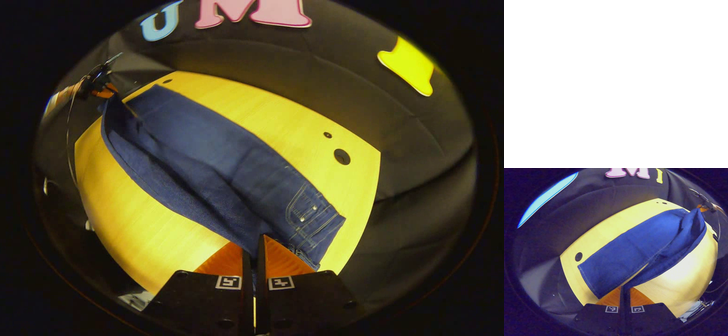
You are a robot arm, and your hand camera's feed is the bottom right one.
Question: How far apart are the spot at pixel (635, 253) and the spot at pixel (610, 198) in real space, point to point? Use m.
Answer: 0.33 metres

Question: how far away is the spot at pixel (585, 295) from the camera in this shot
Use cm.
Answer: 24 centimetres

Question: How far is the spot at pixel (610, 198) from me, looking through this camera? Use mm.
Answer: 282 millimetres

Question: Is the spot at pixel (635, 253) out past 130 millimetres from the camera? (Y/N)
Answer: Y

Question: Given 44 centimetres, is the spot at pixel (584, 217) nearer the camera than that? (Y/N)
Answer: Y

